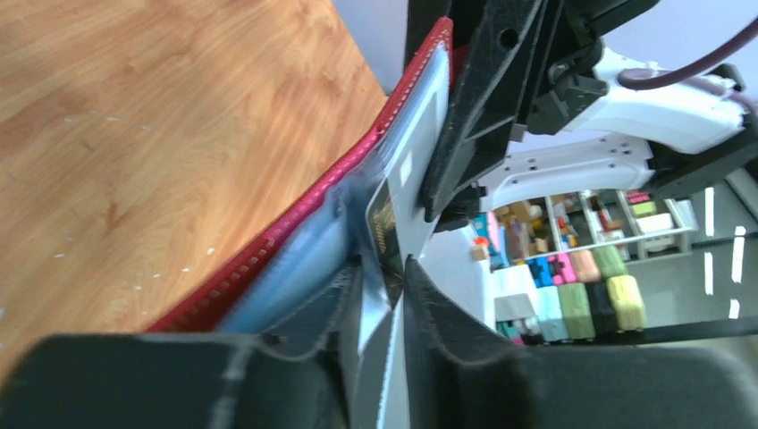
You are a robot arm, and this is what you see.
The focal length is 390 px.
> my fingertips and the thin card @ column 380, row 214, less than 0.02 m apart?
no
